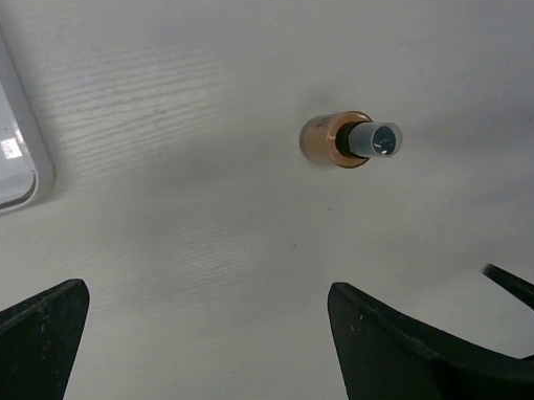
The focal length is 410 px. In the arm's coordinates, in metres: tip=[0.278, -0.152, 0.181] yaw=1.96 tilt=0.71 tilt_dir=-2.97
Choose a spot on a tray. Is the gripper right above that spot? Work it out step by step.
Tray: pixel (39, 178)
Spot straight below the gripper: (177, 223)
Offset right in the image ≈ -0.086 m
Offset up in the image ≈ 0.035 m
Image right, in the arm's axes = (cos(yaw), sin(yaw)) = (cos(1.96), sin(1.96)) = (-0.379, 0.925)
Image up, in the arm's axes = (-sin(yaw), cos(yaw)) = (-0.925, -0.379)
Move = offset right × image right + offset up × image up = -0.086 × (-0.379, 0.925) + 0.035 × (-0.925, -0.379) = (0.000, -0.093) m
New position = tip + move = (0.278, -0.152) + (0.000, -0.093) = (0.278, -0.245) m
Distance to move = √(0.000² + (-0.093)²) = 0.093 m
Lined up (within 0.02 m)? 0.093 ≥ 0.02, so no
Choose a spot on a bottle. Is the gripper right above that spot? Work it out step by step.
Bottle: pixel (337, 139)
Spot straight below the gripper: (177, 223)
Offset right in the image ≈ 0.095 m
Offset up in the image ≈ 0.058 m
Image right, in the arm's axes = (cos(yaw), sin(yaw)) = (cos(1.96), sin(1.96)) = (-0.379, 0.925)
Image up, in the arm's axes = (-sin(yaw), cos(yaw)) = (-0.925, -0.379)
Move = offset right × image right + offset up × image up = 0.095 × (-0.379, 0.925) + 0.058 × (-0.925, -0.379) = (-0.090, 0.066) m
New position = tip + move = (0.278, -0.152) + (-0.090, 0.066) = (0.188, -0.086) m
Distance to move = √((-0.090)² + 0.066²) = 0.112 m
Lined up (within 0.02 m)? 0.112 ≥ 0.02, so no
